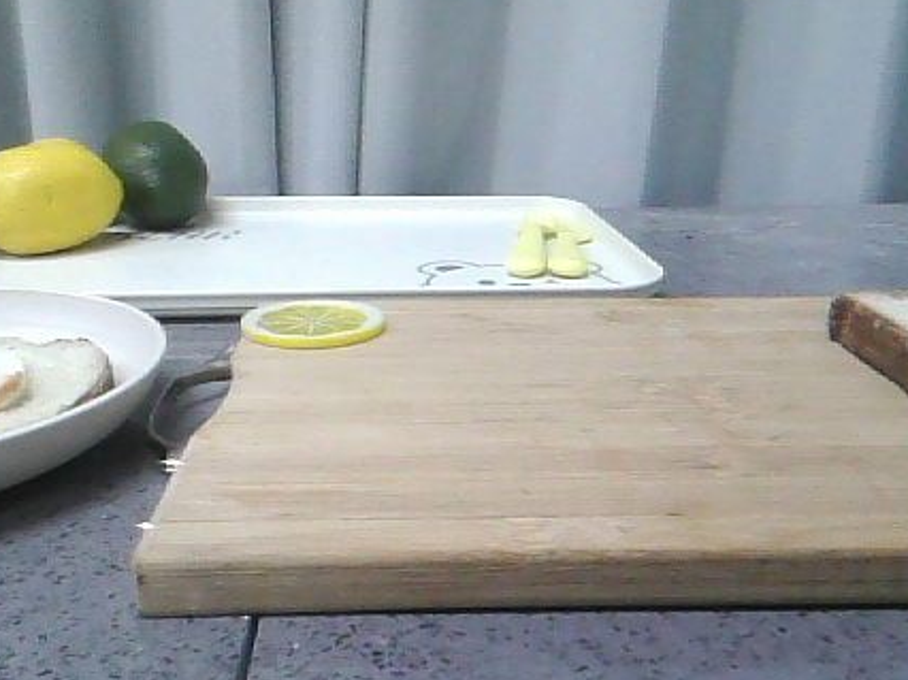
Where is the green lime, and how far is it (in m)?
(163, 169), 0.650 m
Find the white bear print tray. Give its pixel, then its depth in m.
(512, 258), 0.567 m
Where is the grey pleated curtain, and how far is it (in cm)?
(802, 88), 81.7 cm
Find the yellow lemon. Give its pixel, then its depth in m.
(37, 197), 0.586 m
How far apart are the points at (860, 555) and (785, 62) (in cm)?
68.2
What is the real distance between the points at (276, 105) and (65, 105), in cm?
15.0
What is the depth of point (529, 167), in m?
0.836
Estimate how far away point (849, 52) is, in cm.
78.4
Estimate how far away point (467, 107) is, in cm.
82.3
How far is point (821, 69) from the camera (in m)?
0.804
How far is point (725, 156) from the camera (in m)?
0.866
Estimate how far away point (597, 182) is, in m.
0.811
